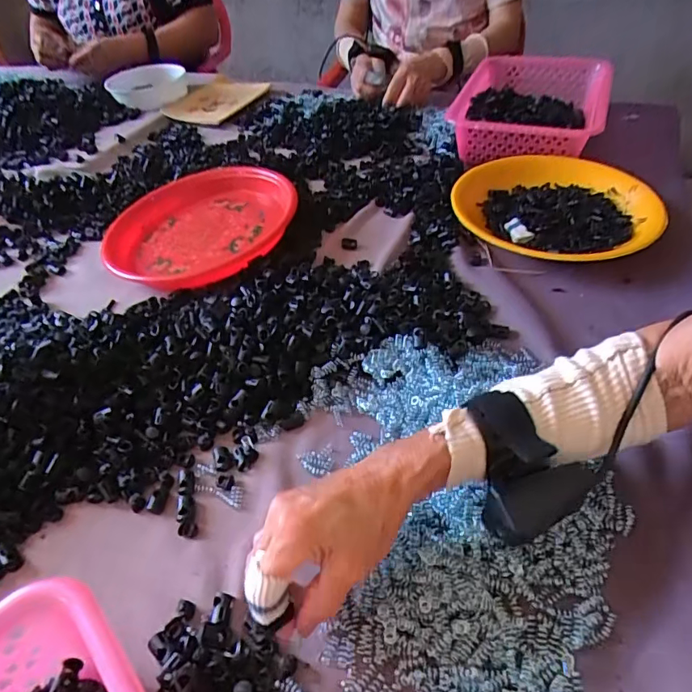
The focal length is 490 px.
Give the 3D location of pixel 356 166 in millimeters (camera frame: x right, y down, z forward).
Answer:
(18, -289, 786)

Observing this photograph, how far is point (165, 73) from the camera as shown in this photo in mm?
1046

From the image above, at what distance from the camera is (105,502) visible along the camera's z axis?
404mm

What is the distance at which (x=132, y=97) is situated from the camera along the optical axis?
3.270 feet

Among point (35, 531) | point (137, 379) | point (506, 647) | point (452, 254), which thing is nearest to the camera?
point (506, 647)

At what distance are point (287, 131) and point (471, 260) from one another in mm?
478

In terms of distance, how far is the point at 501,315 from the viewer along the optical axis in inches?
20.46

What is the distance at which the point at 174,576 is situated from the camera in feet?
1.17

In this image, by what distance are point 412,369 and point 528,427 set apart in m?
0.16

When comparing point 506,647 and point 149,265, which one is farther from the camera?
point 149,265

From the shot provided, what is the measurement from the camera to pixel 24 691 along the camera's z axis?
0.29 metres

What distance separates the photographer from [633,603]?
320 millimetres

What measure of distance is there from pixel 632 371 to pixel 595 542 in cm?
12.6

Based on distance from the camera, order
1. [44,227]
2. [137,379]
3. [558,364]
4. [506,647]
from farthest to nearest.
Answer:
[44,227], [137,379], [558,364], [506,647]

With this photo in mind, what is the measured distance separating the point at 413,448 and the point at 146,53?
124.6cm

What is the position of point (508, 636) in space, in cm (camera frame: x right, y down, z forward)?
(10.2, 18.3, 30.7)

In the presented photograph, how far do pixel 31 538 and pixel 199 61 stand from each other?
4.519 feet

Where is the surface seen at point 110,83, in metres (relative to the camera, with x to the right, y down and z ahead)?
(-0.486, -0.541, 1.005)

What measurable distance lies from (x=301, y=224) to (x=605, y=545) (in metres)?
0.49

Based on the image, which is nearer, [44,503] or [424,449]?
[424,449]

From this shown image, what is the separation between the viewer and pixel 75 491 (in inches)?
15.84

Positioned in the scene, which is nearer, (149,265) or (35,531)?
(35,531)

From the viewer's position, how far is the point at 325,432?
435mm
